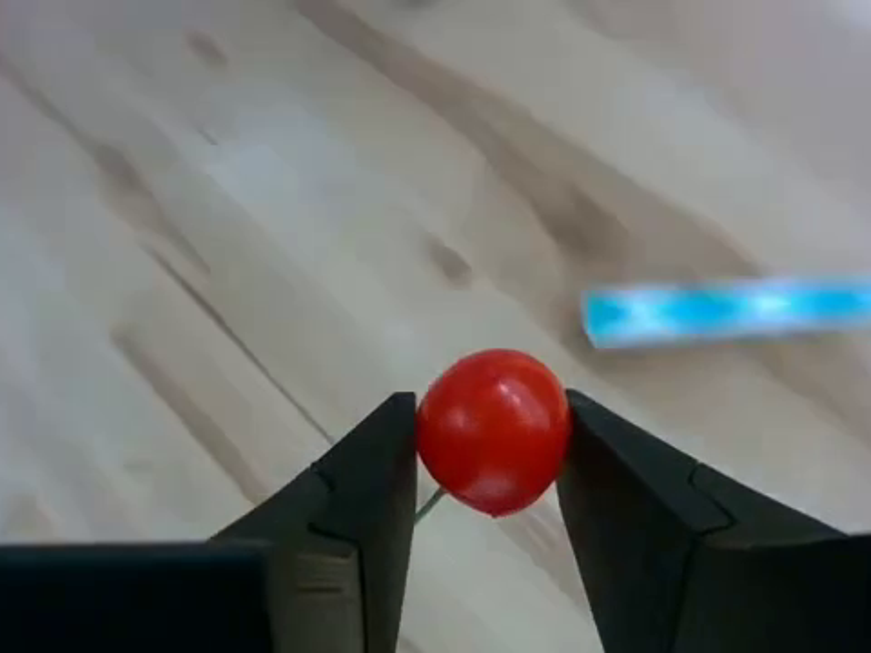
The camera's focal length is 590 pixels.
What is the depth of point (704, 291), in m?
0.18
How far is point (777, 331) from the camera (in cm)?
18.0
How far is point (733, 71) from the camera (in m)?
0.18
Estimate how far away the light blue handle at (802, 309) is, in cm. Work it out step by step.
Actual size ≈ 1.6 cm
Edge pixels: (800, 277), (804, 330)
Apparent size = √((804 − 800)² + (330 − 277)²) = 53 px
Distance = focal length × actual size ÷ apparent size = 590 × 1.6 ÷ 53 = 17.8 cm
